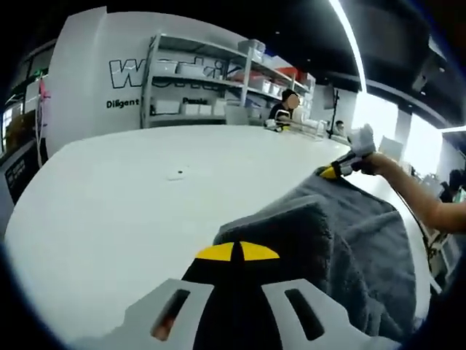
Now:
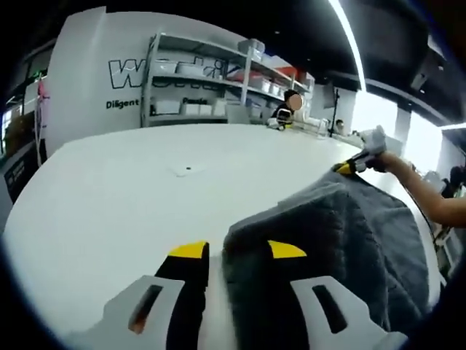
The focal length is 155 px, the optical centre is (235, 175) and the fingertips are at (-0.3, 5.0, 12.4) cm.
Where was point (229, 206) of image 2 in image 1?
[219, 209]
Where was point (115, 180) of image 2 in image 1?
[114, 183]
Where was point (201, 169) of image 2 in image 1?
[196, 172]
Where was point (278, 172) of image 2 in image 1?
[270, 176]
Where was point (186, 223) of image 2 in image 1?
[179, 226]
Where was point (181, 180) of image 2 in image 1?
[176, 183]
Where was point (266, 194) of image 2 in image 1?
[259, 196]
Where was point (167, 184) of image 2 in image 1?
[162, 186]
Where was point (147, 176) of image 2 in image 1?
[144, 179]
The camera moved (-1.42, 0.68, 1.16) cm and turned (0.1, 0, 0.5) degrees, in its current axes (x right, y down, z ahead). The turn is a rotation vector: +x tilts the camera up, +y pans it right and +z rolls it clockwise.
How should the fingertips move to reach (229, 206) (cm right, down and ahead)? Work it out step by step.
Same point in image 1: (219, 209)
Lens distortion: small
With the camera's turn undone = (219, 209) rotated by (-0.1, 0, -0.5) degrees = (219, 209)
Shift in x = 219 - 229 = -10 px
Pixels from centre = 219 - 235 = -16 px
Depth = (focal length · move right - pixels from centre · move ahead) / shift = (155 · (-1.42) - (-16) · 1.16) / (-10) = (-220.1 - (-18.56)) / (-10) = -201.54 / (-10) = 20.2 cm
Right of the camera = (x - centre x) · depth / focal length = (229 - 235) · 20.2 / 155 = -0.8 cm
Down from the camera = (y - centre y) · depth / focal length = (206 - 175) · 20.2 / 155 = 4.0 cm
Offset = (right, down, depth) - fingertips = (-0.8, 4.0, 20.2) - (-0.3, 5.0, 12.4) = (-0.5, -1.0, 7.8) cm
Between the fingers? no
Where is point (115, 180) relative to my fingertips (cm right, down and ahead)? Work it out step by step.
Same point in image 1: (114, 183)
Lens distortion: too large to triangulate
Depth ≈ 20.9 cm
Right of the camera ≈ -21.0 cm
Down from the camera ≈ 0.8 cm
Offset = (right, down, depth) - fingertips = (-21.0, 0.8, 20.9) - (-0.3, 5.0, 12.4) = (-20.7, -4.2, 8.5) cm
Between the fingers? no
